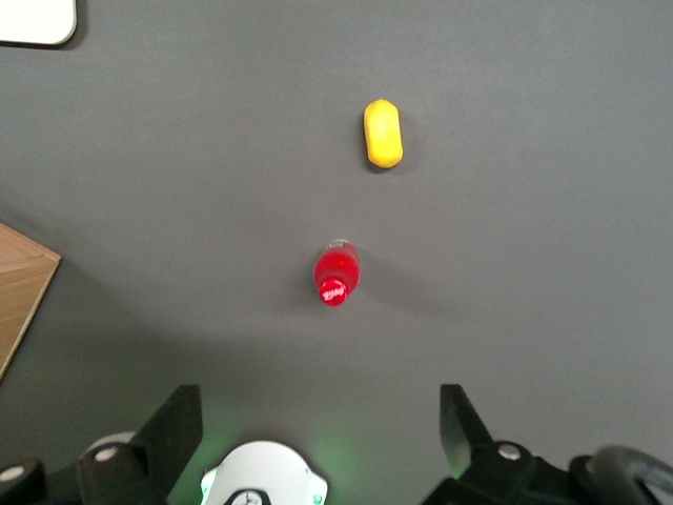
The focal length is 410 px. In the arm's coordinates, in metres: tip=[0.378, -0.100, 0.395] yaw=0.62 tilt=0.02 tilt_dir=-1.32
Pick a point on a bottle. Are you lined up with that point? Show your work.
Bottle: pixel (338, 274)
Spot straight below the gripper: (334, 270)
Error right in the image ~ 0.004 m
Error up in the image ~ -0.003 m
Image right, in the arm's axes = (cos(yaw), sin(yaw)) = (cos(0.62), sin(0.62)) = (0.814, 0.581)
Image up, in the arm's axes = (-sin(yaw), cos(yaw)) = (-0.581, 0.814)
Move = error right * image right + error up * image up = 0.004 * (0.814, 0.581) + (-0.003) * (-0.581, 0.814) = (0.005, 0.000) m
Goal = tip + move = (0.378, -0.100) + (0.005, 0.000) = (0.383, -0.100) m
Length of the move = sqrt(0.005**2 + 0.000**2) = 0.005 m
Lined up (within 0.02 m)? 0.005 < 0.02, so yes
